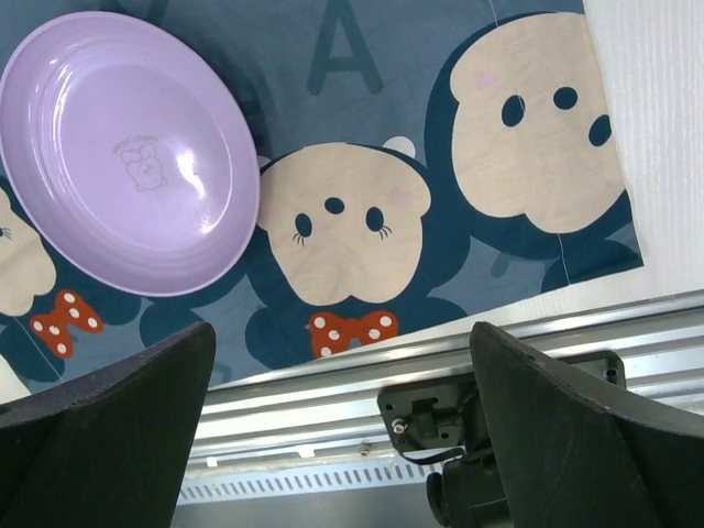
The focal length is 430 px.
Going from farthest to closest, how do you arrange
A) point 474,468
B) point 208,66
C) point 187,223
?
point 187,223
point 208,66
point 474,468

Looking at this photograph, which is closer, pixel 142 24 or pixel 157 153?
pixel 142 24

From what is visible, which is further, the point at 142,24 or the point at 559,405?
the point at 142,24

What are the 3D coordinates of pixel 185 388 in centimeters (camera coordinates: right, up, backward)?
(-4.7, -3.4, -12.2)

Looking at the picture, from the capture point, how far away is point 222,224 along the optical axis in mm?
337

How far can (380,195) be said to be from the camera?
12.21 inches

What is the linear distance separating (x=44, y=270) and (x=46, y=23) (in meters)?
0.21

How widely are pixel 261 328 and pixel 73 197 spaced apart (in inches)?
7.31

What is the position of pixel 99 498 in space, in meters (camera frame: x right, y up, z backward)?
(-0.047, -0.043, -0.080)

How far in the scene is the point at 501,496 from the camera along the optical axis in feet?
0.81

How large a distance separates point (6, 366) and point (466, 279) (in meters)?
0.47

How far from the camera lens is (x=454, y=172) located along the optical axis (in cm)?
29.6

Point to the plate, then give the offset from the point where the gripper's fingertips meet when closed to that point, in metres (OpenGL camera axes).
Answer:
(127, 149), offset (-0.165, 0.109, -0.172)

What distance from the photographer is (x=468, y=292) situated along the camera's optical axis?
1.087ft

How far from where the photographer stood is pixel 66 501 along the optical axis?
7.1cm

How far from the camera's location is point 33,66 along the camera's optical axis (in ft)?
1.00

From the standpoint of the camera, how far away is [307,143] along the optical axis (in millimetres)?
303

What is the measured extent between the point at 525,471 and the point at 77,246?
0.38 meters
